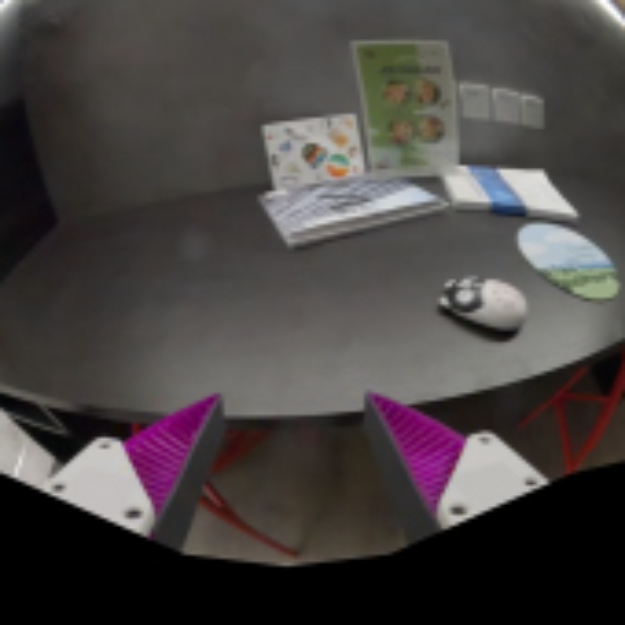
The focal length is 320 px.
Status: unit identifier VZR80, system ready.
[request] Tell me how far into the scene the point at [318, 148] sits, measured from the camera. Measure in inches.
[reply] 25.2 in
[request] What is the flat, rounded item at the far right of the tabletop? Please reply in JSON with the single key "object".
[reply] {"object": "oval mat with a landscape picture"}
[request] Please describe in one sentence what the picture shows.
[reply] Two gripper fingers with purple ribbed inner parts face a dark, curved table that holds a small white and black object resembling a computer mouse, an oval picture mat, a white stack with a blue band, a flat booklet and two upright cards.
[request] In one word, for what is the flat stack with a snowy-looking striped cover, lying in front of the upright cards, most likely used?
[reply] Reading
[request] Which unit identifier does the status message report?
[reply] VZR80
